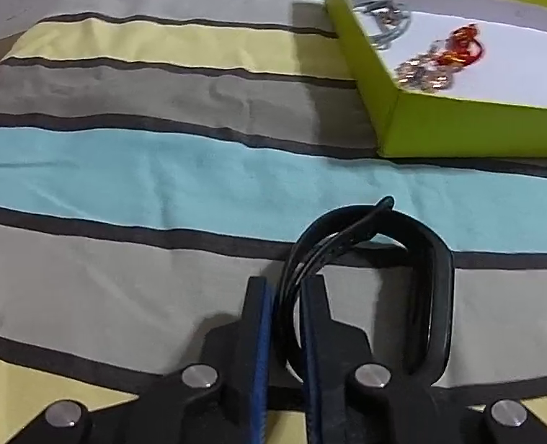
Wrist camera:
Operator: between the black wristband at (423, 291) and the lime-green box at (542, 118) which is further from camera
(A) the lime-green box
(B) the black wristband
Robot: A
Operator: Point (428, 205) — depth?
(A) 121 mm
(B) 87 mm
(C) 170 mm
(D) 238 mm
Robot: C
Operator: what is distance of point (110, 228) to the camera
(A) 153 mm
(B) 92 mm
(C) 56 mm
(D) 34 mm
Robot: A
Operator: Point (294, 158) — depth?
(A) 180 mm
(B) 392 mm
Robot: A
